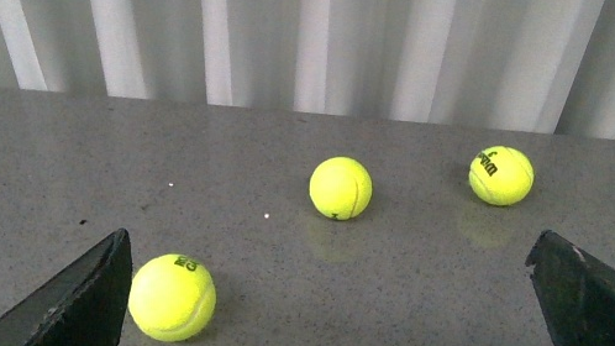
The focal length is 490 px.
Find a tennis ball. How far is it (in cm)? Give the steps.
Location: (173, 297)
Opposite edges: (164, 342), (181, 254)
Apparent span = √((181 − 164)² + (342 − 254)²) = 90 px
Actual span ≈ 6.6 cm
Distance from the camera = focal length × actual span ÷ apparent span = 490 × 6.6 ÷ 90 = 35.9 cm
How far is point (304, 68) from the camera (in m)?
0.721
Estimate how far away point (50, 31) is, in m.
0.722
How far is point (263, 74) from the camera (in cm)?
74.0
